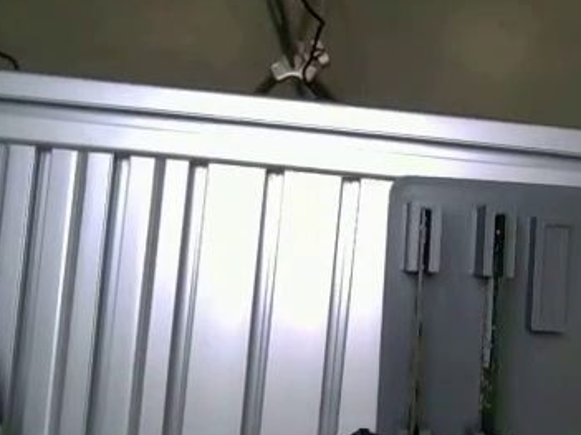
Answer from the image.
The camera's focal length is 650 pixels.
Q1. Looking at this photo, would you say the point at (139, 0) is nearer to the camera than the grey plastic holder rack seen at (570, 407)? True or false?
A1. False.

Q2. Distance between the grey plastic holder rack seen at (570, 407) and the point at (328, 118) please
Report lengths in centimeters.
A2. That's roughly 19.3 centimeters.

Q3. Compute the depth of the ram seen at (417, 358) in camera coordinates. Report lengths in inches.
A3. Somewhere near 12.3 inches.

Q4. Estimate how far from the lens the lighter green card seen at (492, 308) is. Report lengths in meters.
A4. It's roughly 0.306 meters from the lens.

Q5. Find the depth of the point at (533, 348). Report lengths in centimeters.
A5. Looks like 31.2 centimeters.

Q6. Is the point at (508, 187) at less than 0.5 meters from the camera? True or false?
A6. True.

